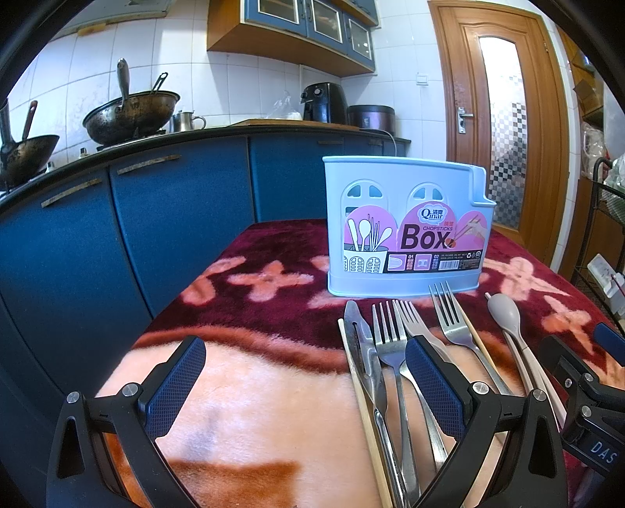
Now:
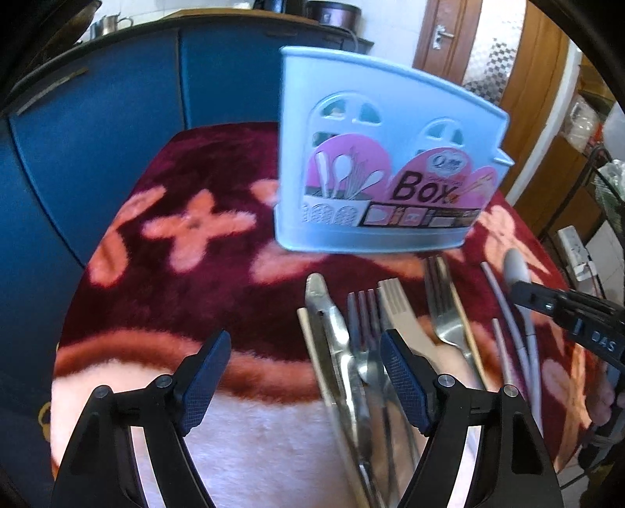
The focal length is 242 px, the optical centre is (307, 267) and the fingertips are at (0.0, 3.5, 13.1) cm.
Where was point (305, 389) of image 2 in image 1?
[337, 365]
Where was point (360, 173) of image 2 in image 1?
[376, 231]
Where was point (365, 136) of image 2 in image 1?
[375, 206]
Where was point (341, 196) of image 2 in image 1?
[367, 250]
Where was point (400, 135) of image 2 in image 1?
[396, 201]
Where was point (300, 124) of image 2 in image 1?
[336, 203]
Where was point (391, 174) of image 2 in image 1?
[397, 229]
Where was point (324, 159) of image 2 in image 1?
[353, 223]
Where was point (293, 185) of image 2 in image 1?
[336, 245]
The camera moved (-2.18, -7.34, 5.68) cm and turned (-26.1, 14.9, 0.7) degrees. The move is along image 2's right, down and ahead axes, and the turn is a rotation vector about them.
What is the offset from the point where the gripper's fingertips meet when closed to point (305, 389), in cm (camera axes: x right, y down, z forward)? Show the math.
In image 1: (337, 365)
Lens distortion: small
Without the rotation = (337, 365) rotated by (26.1, -14.9, -0.7) degrees = (273, 249)
Shift in y = 249 - 389 = -140 px
Pixels from centre = 249 - 267 = -18 px
Depth = (focal length * move down - pixels from centre * move ahead) / shift = (242 * (-7.34) - (-18) * 5.68) / (-140) = (-1776.28 - (-102.24)) / (-140) = -1674.04 / (-140) = 12.0 cm
Right of the camera: about -0.1 cm
Down from the camera: about 6.6 cm
From the fingertips = (right, down, depth) - fingertips = (-0.1, 6.6, 12.0) - (0.0, 3.5, 13.1) = (-0.1, 3.1, -1.1) cm
Is that point where the fingertips would close? no
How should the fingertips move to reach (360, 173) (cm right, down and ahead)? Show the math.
In image 1: (376, 231)
Lens distortion: small
Without the rotation = (376, 231) rotated by (26.1, -14.9, -0.7) degrees = (316, 104)
Shift in y = 104 - 173 = -69 px
Pixels from centre = 104 - 267 = -163 px
Depth = (focal length * move down - pixels from centre * move ahead) / shift = (242 * (-7.34) - (-163) * 5.68) / (-69) = (-1776.28 - (-925.84)) / (-69) = -850.44 / (-69) = 12.3 cm
Right of the camera: about 2.9 cm
Down from the camera: about -5.2 cm
From the fingertips = (right, down, depth) - fingertips = (2.9, -5.2, 12.3) - (0.0, 3.5, 13.1) = (2.9, -8.7, -0.8) cm
Is that point where the fingertips would close? no
